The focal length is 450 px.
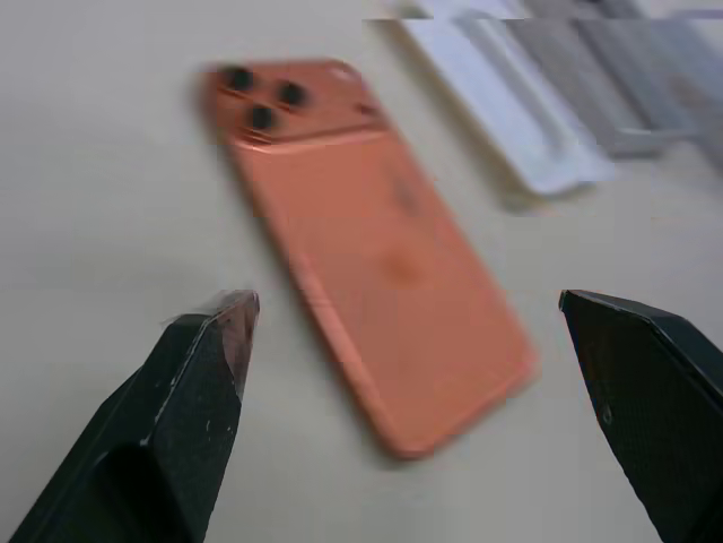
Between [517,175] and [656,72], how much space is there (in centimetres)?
20.0

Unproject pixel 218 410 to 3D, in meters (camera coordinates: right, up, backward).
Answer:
(-0.024, -0.023, -0.075)

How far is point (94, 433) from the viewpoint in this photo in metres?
0.057

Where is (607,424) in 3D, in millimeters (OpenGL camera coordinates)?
(46, -28, -82)

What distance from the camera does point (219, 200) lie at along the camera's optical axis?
0.165 m

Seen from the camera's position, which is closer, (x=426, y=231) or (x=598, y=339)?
(x=598, y=339)

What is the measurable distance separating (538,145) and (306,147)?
0.437 feet

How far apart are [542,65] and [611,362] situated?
0.868 ft

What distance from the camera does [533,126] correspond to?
0.808ft

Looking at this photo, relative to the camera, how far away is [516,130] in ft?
0.785

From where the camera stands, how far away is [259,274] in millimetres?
154

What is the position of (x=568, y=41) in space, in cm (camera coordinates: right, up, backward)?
(14.6, 16.4, -30.9)

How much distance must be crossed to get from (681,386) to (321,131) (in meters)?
0.157

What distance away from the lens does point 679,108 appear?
1.007ft

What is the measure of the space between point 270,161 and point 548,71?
211 mm

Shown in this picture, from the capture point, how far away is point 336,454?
12.7 cm

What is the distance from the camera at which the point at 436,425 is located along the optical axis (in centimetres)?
13.7

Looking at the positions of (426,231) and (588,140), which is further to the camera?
(588,140)

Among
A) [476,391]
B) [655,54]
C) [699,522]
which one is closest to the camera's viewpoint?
[699,522]

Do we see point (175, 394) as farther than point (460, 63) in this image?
No

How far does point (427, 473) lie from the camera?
0.133 m

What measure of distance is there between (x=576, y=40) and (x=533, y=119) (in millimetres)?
116

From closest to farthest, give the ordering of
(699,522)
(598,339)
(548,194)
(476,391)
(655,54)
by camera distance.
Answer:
(699,522) < (598,339) < (476,391) < (548,194) < (655,54)
